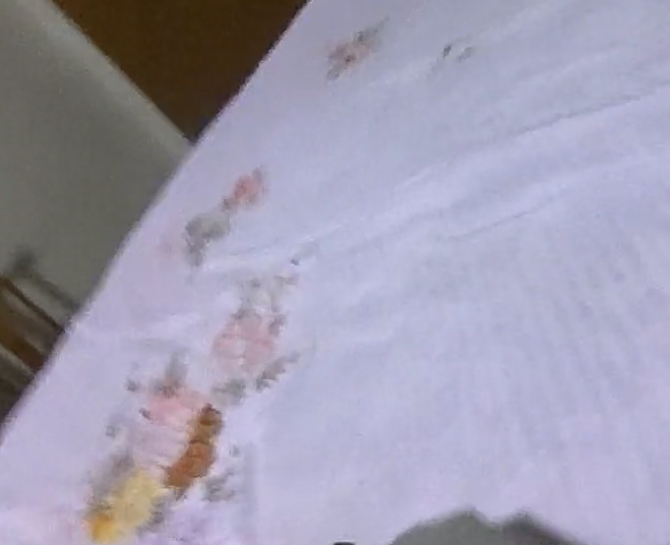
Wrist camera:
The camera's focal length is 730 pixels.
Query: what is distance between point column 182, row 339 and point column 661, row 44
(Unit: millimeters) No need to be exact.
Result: Around 417 mm.
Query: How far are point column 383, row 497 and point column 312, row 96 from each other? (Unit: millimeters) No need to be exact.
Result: About 615 mm.
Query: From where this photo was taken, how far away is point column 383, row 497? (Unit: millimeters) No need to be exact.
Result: 295 mm.
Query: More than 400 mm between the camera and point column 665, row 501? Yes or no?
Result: no
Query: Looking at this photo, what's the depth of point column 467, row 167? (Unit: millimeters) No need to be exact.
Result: Point column 467, row 167 sits about 444 mm away.
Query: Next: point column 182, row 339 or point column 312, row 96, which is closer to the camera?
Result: Point column 182, row 339 is nearer.
